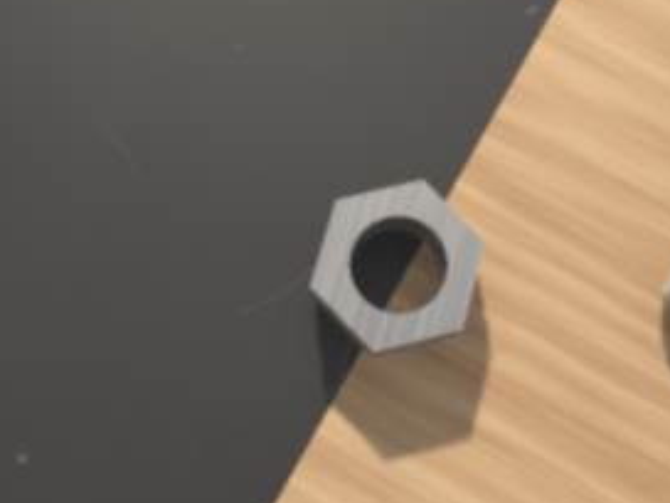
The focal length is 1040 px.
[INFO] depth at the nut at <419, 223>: 0.217 m.
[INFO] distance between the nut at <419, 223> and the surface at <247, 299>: 0.043 m.
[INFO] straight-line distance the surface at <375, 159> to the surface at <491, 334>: 0.047 m.
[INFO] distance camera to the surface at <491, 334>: 0.228 m.
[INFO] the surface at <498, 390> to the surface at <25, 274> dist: 0.106 m.
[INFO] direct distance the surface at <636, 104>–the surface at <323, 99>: 0.072 m.
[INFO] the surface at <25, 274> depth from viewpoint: 0.232 m.
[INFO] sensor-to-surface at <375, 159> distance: 0.236 m.
